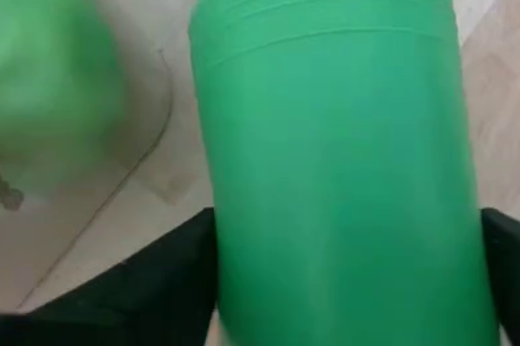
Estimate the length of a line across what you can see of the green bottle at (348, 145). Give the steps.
True size ~ 5.4 cm
Endpoints: (208, 160), (466, 133)
Apparent size = sqrt((466 - 208)**2 + (160 - 133)**2) = 259 px
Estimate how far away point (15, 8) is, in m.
0.089
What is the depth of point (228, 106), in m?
0.084
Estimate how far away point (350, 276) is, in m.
0.075
